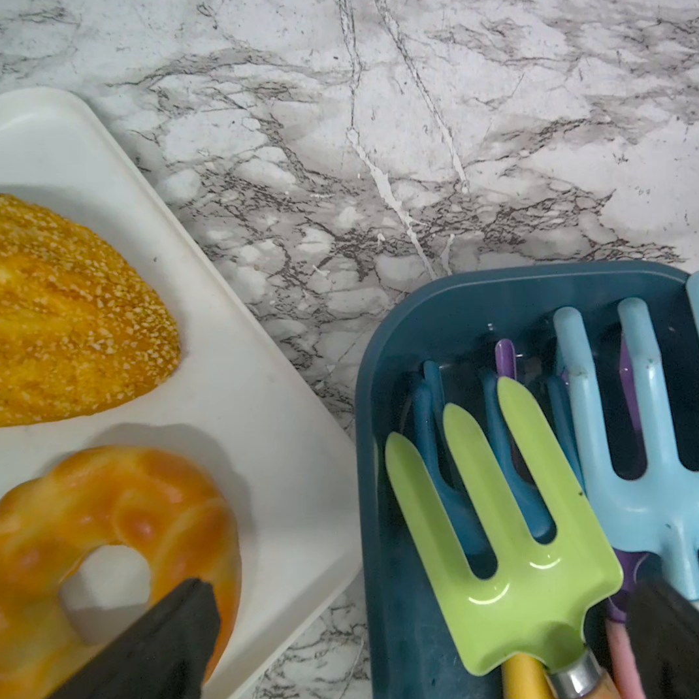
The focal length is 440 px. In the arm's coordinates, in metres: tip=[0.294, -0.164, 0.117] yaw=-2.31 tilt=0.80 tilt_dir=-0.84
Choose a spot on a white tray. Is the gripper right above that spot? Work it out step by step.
White tray: at (290, 483)
Where the gripper would land: (398, 569)
Error right in the picture ≈ -0.047 m
Error up in the picture ≈ 0.029 m
Picture right, in the arm's axes = (cos(yaw), sin(yaw)) = (cos(-2.31), sin(-2.31)) = (-0.674, -0.739)
Picture up, in the arm's axes = (-sin(yaw), cos(yaw)) = (0.739, -0.674)
Move = error right × picture right + error up × picture up = -0.047 × (-0.674, -0.739) + 0.029 × (0.739, -0.674) = (0.053, 0.015) m
Goal = tip + move = (0.294, -0.164) + (0.053, 0.015) = (0.347, -0.149) m
Length of the move = √(0.053² + 0.015²) = 0.055 m
Lined up (within 0.02 m)? 0.055 ≥ 0.02, so no
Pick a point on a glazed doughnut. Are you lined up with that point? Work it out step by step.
Glazed doughnut: at (137, 497)
Where the gripper would land: (398, 569)
Error right in the picture ≈ -0.102 m
Error up in the picture ≈ 0.023 m
Picture right, in the arm's axes = (cos(yaw), sin(yaw)) = (cos(-2.31), sin(-2.31)) = (-0.674, -0.739)
Picture up, in the arm's axes = (-sin(yaw), cos(yaw)) = (0.739, -0.674)
Move = error right × picture right + error up × picture up = -0.102 × (-0.674, -0.739) + 0.023 × (0.739, -0.674) = (0.086, 0.060) m
Goal = tip + move = (0.294, -0.164) + (0.086, 0.060) = (0.380, -0.104) m
Length of the move = √(0.086² + 0.060²) = 0.105 m
Lined up (within 0.02 m)? 0.105 ≥ 0.02, so no
